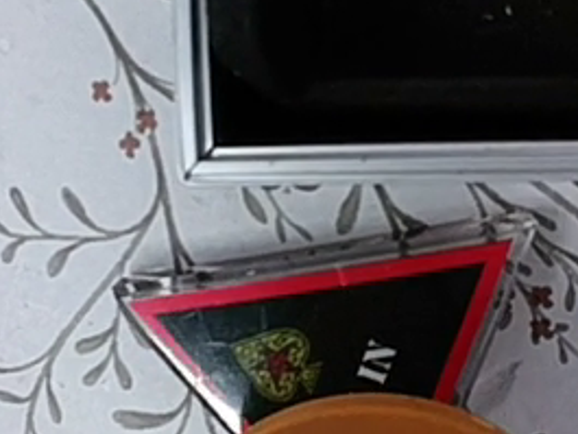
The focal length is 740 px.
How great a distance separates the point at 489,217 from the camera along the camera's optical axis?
0.11m

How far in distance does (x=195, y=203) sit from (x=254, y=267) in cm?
1.5

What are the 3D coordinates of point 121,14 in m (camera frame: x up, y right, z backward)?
(0.034, -0.029, -0.122)

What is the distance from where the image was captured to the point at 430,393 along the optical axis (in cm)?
11.1

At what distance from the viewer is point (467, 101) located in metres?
0.09

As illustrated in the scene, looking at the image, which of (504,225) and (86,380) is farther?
(86,380)

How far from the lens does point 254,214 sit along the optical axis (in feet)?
0.40

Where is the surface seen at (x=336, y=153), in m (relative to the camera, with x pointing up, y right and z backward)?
(0.007, 0.006, -0.086)

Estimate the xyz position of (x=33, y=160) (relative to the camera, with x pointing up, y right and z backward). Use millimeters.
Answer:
(10, -46, -128)

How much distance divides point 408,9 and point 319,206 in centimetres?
3.4

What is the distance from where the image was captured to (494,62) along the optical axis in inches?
3.94

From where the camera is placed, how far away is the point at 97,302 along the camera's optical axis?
0.424 ft

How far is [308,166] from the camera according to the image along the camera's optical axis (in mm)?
86

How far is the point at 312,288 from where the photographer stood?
111 millimetres

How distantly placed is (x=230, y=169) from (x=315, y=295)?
0.03 metres

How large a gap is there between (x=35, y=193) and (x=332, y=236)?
5.4 centimetres

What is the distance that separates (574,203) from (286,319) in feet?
0.16

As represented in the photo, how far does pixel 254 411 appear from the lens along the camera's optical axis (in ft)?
0.38
